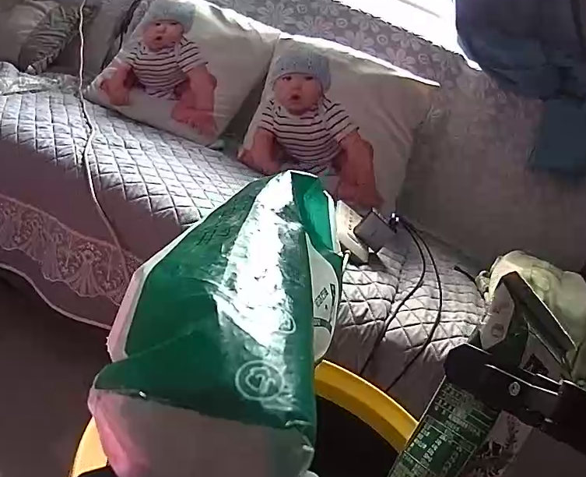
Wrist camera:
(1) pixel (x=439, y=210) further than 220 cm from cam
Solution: no
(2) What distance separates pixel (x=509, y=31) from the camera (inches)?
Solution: about 46.1 in
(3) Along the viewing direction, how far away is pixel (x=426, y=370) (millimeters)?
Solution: about 672 mm
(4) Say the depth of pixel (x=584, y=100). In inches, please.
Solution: about 43.3 in
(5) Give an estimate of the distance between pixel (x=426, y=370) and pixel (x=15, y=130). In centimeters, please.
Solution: about 83.5 cm
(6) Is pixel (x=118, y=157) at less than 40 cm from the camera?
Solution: no
